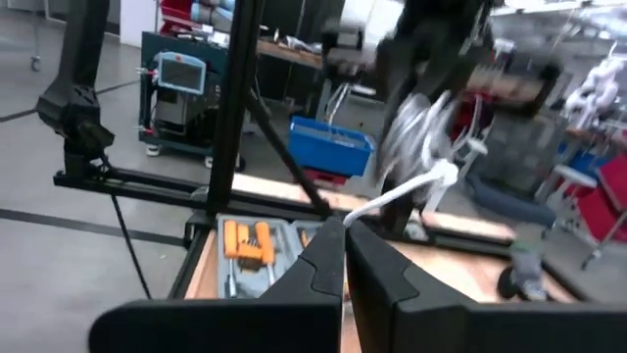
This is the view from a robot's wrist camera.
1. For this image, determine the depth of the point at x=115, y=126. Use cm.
259 centimeters
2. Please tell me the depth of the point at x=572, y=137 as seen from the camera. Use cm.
285 centimeters
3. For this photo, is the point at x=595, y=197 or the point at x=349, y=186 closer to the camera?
the point at x=349, y=186
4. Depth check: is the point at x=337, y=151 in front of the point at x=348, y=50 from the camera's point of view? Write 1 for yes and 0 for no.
0
